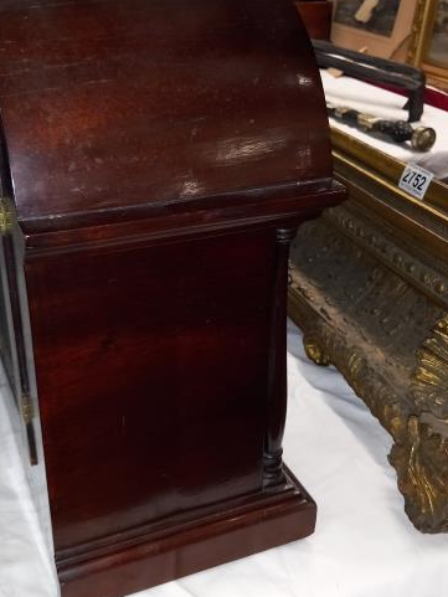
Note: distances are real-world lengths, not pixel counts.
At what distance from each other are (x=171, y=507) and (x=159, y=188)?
15.1 inches

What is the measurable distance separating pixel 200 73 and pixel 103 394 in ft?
1.04

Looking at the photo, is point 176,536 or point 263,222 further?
point 176,536

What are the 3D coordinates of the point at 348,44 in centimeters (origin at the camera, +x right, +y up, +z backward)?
(21, 44, -121)

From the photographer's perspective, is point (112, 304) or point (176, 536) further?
point (176, 536)

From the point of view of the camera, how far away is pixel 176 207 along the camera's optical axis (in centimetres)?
61

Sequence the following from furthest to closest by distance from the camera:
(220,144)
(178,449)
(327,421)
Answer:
(327,421) → (178,449) → (220,144)

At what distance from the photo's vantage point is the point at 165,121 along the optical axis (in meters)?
0.61

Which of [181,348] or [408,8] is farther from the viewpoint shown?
[408,8]

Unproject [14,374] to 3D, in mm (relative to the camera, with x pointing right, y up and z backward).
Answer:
(-250, -90, -840)

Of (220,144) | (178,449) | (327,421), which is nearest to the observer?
(220,144)

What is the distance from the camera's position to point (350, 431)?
1.01m

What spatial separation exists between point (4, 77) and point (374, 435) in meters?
0.70

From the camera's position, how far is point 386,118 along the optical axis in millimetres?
1097

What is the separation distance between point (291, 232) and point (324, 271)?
1.62ft

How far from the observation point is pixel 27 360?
28.6 inches

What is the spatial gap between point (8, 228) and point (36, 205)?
0.10 meters

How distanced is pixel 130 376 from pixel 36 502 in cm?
28

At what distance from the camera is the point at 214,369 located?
74 cm

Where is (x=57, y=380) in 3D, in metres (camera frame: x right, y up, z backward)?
(-0.16, -0.08, -0.67)

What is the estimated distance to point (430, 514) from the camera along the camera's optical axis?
826 millimetres

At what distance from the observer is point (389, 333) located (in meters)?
1.01

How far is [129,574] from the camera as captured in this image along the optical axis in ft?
2.53
